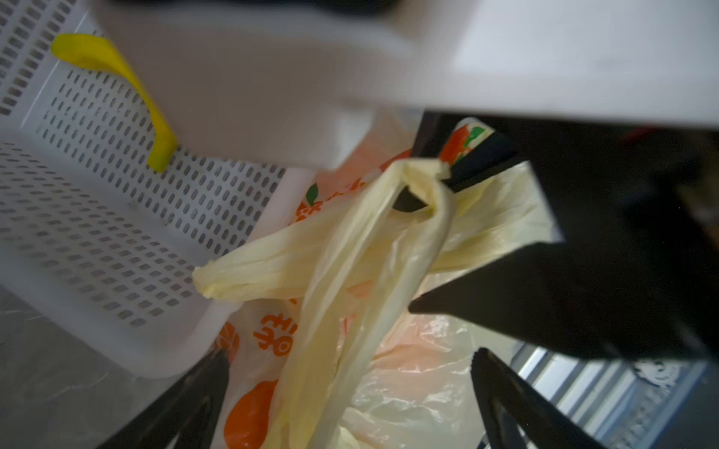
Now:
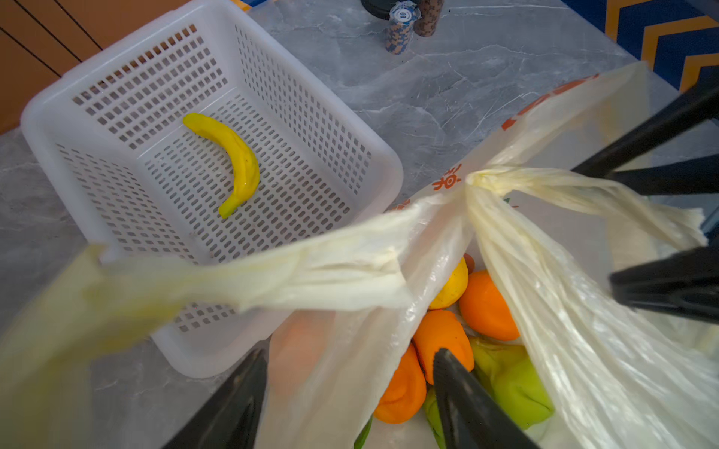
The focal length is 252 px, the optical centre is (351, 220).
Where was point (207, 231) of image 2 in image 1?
[148, 194]
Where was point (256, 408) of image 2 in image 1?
on the gripper
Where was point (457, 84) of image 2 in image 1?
out of view
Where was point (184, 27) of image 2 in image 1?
out of view
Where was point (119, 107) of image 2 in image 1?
out of view
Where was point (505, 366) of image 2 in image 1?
hidden
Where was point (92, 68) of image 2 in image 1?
out of view
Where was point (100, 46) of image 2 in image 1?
out of view
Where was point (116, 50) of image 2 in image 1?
out of view
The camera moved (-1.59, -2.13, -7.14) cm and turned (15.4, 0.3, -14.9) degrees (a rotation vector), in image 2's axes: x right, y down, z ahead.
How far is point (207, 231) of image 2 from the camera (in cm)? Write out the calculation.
In image 1: (148, 194)
Lens distortion: small
With the camera's turn undone = (148, 194) rotated by (-15.4, -0.3, 14.9) degrees = (154, 210)
Parallax in x = 154 − 207 = -53 px
Pixels from centre = 154 − 351 = -197 px
Depth = (focal length × move right − pixels from centre × move ahead) / parallax = (252 × (-1.59) − (-197) × (-7.14)) / (-53) = (-400.68 − 1406.58) / (-53) = -1807.26 / (-53) = 34.1 cm
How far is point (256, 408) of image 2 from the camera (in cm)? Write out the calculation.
In image 1: it moves with the camera, so can't triangulate
Depth by eye ≈ 8.5 cm
